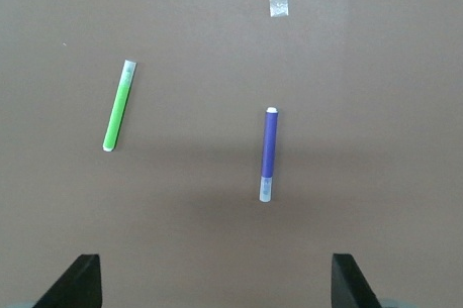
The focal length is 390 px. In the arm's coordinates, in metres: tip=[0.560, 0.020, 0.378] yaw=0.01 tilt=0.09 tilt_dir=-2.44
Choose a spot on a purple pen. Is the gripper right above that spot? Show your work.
Purple pen: at (271, 113)
Going straight down, the gripper lands at: (253, 120)
Error right in the picture ≈ 0.024 m
Error up in the picture ≈ 0.011 m
Picture right, in the arm's axes = (cos(yaw), sin(yaw)) = (cos(0.01), sin(0.01)) = (1.000, 0.010)
Picture up, in the arm's axes = (-sin(yaw), cos(yaw)) = (-0.010, 1.000)
Move = error right × picture right + error up × picture up = 0.024 × (1.000, 0.010) + 0.011 × (-0.010, 1.000) = (0.024, 0.011) m
Target = tip + move = (0.560, 0.020) + (0.024, 0.011) = (0.584, 0.031) m
Length of the move = √(0.024² + 0.011²) = 0.026 m
Lined up (within 0.02 m)? 0.026 ≥ 0.02, so no
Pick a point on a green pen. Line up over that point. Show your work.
Green pen: at (129, 66)
Going straight down, the gripper lands at: (253, 120)
Error right in the picture ≈ -0.168 m
Error up in the picture ≈ 0.078 m
Picture right, in the arm's axes = (cos(yaw), sin(yaw)) = (cos(0.01), sin(0.01)) = (1.000, 0.010)
Picture up, in the arm's axes = (-sin(yaw), cos(yaw)) = (-0.010, 1.000)
Move = error right × picture right + error up × picture up = -0.168 × (1.000, 0.010) + 0.078 × (-0.010, 1.000) = (-0.169, 0.076) m
Target = tip + move = (0.560, 0.020) + (-0.169, 0.076) = (0.391, 0.096) m
Length of the move = √((-0.169)² + 0.076²) = 0.185 m
Lined up before moving (within 0.02 m)? 0.185 ≥ 0.02, so no
